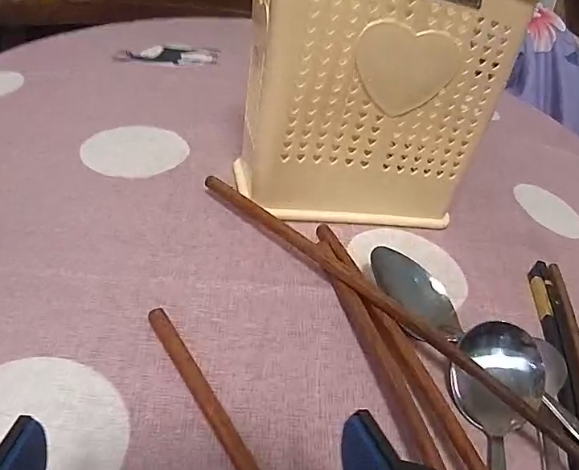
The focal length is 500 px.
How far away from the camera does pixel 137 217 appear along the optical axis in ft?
0.834

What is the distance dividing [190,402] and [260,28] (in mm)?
178

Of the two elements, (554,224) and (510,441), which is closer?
(510,441)

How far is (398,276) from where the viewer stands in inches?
9.04

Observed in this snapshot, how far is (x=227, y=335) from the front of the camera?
0.666 feet

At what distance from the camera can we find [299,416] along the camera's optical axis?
179 mm

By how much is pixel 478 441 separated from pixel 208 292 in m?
0.137

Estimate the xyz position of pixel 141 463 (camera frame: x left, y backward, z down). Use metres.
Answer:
(0.048, -0.150, 0.078)

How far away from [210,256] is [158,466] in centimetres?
11.2

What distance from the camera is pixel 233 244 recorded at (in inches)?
9.85

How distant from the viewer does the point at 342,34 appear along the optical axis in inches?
8.36

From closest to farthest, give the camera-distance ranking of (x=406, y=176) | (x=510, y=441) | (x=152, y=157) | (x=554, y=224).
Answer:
(x=510, y=441)
(x=406, y=176)
(x=152, y=157)
(x=554, y=224)

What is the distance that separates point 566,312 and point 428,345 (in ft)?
0.345

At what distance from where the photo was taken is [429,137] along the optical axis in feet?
0.856

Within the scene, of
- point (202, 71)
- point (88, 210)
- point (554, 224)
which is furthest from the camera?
point (202, 71)

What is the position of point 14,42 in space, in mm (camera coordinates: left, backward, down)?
(431, -678, -332)

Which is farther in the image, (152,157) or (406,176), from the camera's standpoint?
(152,157)

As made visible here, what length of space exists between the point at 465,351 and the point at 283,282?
3.59 inches

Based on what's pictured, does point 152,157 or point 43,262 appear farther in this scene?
point 152,157

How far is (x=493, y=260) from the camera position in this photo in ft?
0.951

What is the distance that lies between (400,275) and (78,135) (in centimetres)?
23.0

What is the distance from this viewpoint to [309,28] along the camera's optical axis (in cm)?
20.9

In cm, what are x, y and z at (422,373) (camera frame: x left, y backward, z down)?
(-5.7, -19.5, 5.6)
